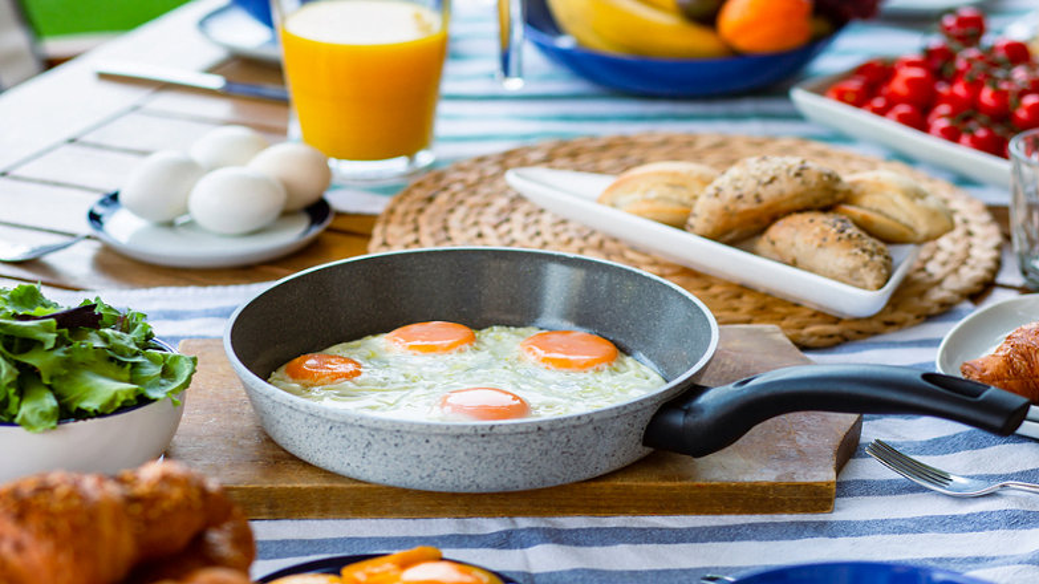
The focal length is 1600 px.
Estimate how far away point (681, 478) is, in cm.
74.7
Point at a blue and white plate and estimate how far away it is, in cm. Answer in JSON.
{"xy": [202, 240], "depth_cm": 98.3}
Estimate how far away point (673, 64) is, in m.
1.270
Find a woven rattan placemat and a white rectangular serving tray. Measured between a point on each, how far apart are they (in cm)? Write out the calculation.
Woven rattan placemat: at (523, 223), depth ~ 105.2 cm
White rectangular serving tray: at (701, 251), depth ~ 94.5 cm
Gap in the image plane ~ 11.2 cm
Depth gap = 105.2 - 94.5 = 10.7 cm
Total distance = sqrt(gap in the image plane**2 + depth gap**2) = sqrt(11.2**2 + 10.7**2) = 15.5 cm
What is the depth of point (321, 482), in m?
0.735
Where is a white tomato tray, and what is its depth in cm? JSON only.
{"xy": [909, 136], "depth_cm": 114.4}
